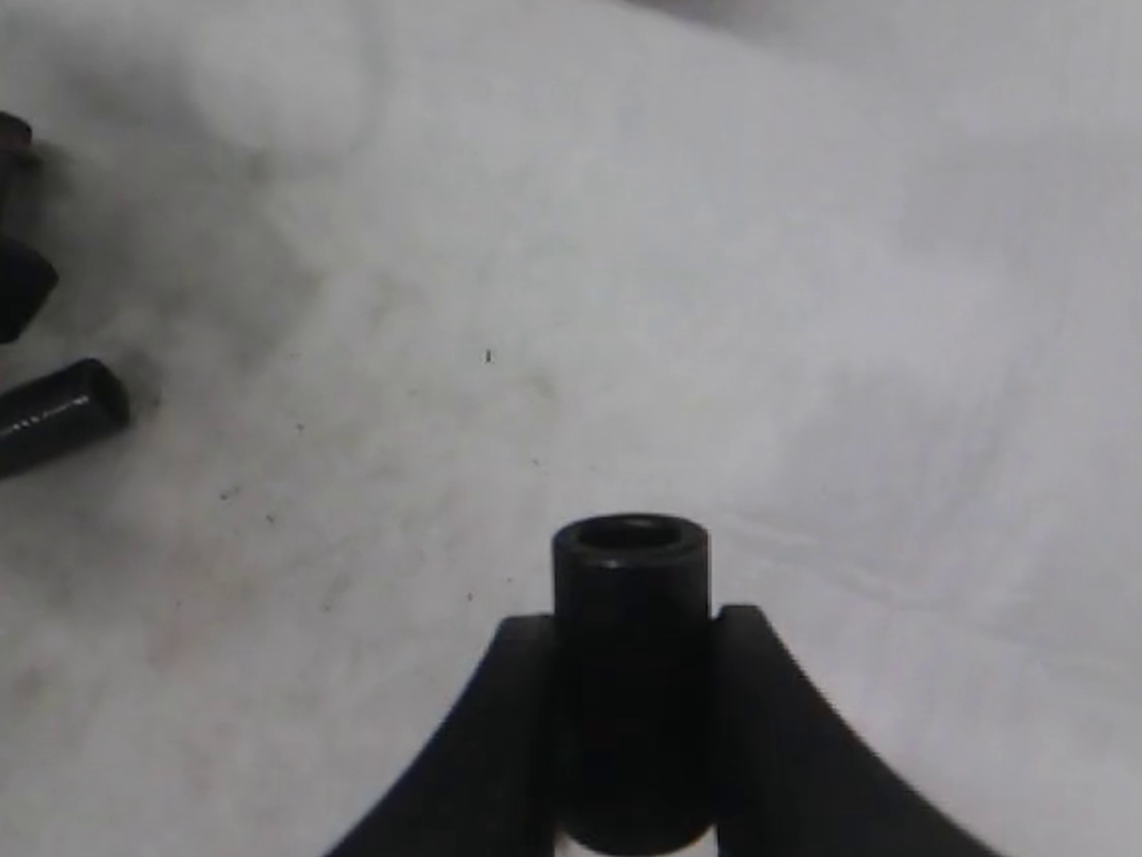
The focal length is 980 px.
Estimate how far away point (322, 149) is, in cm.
21.2
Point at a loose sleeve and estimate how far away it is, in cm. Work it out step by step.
Position in the image: (43, 419)
Edge pixels: (28, 383), (58, 458)
Size in the image = sqrt((58 - 28)^2 + (458 - 383)^2) = 81 px
Actual size: about 1.6 cm
Distance = focal length * actual size / size in the image = 980 * 1.6 / 81 = 19.4 cm
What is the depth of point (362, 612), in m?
0.20
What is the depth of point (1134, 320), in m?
0.21
